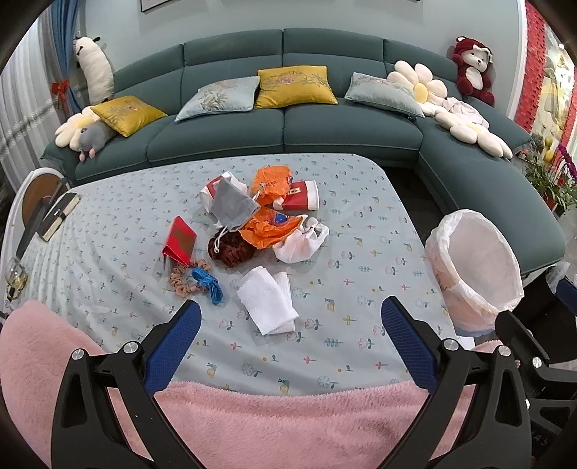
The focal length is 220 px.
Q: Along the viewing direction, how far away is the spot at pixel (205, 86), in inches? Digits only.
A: 41.4
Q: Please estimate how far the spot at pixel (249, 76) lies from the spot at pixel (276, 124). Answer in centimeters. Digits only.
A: 59.3
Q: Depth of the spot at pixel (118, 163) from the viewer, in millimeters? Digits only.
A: 900
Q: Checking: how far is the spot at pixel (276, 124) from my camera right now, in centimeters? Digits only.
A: 92.3
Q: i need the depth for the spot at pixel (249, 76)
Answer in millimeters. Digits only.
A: 1146
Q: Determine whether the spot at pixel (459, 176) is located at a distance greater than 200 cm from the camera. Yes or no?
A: no
